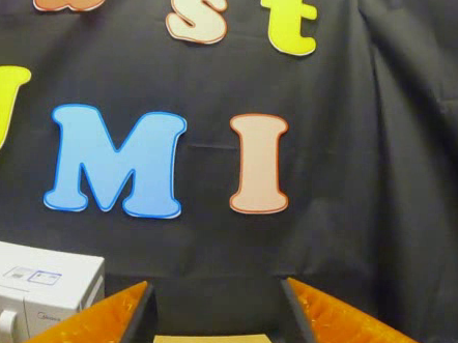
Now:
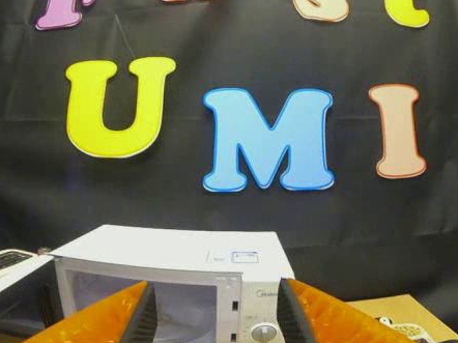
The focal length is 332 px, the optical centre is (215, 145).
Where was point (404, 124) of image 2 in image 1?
[266, 157]
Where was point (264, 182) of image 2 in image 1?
[106, 205]
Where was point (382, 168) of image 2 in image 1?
[236, 202]
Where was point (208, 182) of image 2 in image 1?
[49, 200]
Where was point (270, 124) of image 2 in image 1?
[117, 146]
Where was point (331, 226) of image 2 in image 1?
[175, 257]
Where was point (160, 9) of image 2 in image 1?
[32, 18]
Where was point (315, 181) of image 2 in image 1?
[160, 210]
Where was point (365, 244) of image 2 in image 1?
[210, 279]
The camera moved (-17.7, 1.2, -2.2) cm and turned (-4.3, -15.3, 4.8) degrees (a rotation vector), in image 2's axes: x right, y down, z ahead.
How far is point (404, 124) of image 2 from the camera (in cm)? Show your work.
Same point in image 1: (266, 157)
Lens distortion: too large to triangulate
Estimated depth ≈ 82.9 cm
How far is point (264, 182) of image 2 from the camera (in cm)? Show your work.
Same point in image 1: (106, 205)
Lens distortion: too large to triangulate
Estimated depth ≈ 83.3 cm
